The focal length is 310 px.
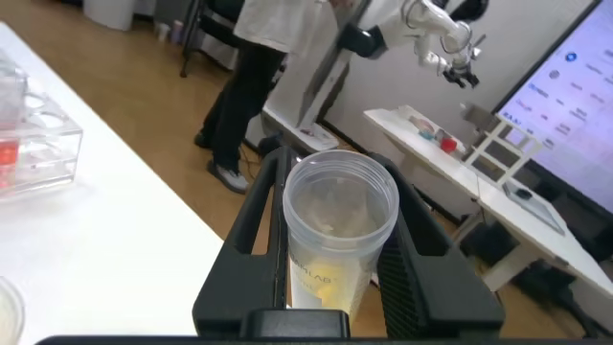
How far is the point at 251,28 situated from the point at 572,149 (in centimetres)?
232.0

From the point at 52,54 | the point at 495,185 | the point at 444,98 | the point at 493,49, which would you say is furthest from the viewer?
the point at 444,98

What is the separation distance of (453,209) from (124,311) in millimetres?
3171

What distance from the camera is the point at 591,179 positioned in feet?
7.054

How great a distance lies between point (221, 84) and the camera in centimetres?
280.8

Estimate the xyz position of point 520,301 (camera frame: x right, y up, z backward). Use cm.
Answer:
(165.2, -95.6, -234.5)

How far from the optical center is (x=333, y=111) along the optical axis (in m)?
3.314

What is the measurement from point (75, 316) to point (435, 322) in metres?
0.299

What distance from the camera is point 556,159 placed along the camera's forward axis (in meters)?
2.215

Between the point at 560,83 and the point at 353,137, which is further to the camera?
the point at 353,137

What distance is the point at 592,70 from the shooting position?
2036mm

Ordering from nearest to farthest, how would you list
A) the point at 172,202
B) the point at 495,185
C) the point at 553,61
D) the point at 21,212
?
the point at 21,212
the point at 172,202
the point at 495,185
the point at 553,61

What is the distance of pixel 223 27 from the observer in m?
2.588

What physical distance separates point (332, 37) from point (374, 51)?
0.815 feet

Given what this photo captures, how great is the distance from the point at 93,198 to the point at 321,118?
2.941 meters

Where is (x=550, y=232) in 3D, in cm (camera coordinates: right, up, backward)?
(110.2, -25.2, -137.5)

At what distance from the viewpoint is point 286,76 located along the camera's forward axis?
78.12 inches

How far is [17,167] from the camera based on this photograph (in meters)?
0.323

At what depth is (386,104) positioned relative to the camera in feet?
10.026

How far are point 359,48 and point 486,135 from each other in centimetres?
81.9

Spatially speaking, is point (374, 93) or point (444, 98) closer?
point (444, 98)

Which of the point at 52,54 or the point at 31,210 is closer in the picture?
the point at 31,210

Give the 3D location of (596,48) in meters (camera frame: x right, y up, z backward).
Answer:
(1.906, 0.832, -2.009)
